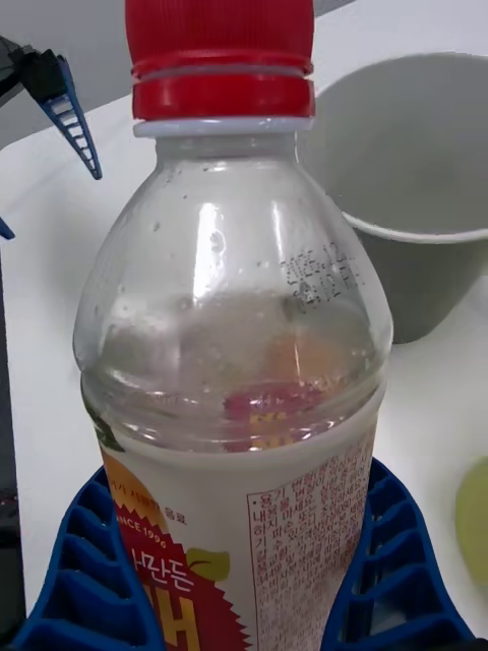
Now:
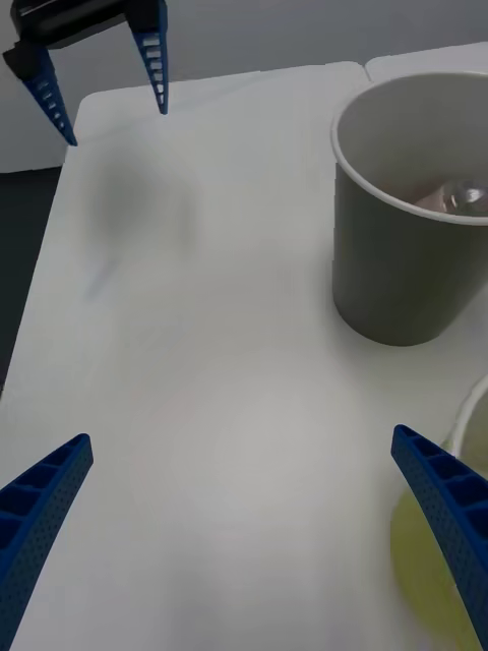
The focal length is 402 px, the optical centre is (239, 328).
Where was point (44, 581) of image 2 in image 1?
out of view
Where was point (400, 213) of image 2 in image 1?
[393, 241]
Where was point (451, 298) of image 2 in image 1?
[455, 293]
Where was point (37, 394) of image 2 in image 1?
[56, 505]
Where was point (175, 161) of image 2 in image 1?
[115, 202]
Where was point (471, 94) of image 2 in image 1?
[415, 71]
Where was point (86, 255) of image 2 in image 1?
[57, 336]
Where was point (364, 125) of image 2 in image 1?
[314, 134]
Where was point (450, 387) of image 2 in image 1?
[468, 367]
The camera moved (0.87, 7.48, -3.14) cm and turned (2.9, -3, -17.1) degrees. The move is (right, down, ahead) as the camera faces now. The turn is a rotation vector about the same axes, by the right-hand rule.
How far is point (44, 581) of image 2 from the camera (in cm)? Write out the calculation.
Same point in image 1: out of view, so can't triangulate
Depth by eye ~ 37.2 cm
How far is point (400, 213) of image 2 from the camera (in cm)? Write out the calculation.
Same point in image 1: (393, 241)
Lens distortion: small
Without the rotation = (393, 241) rotated by (-2.9, 3, 17.1) degrees = (432, 313)
Disparity in y = 313 - 213 = 100 px
Pixels from centre = 313 - 328 = -15 px
Depth = (focal length * move down - pixels from centre * move ahead) / disparity = (402 * 7.48 - (-15) * (-3.14)) / 100 = (3006.96 - 47.1) / 100 = 2959.86 / 100 = 29.6 cm
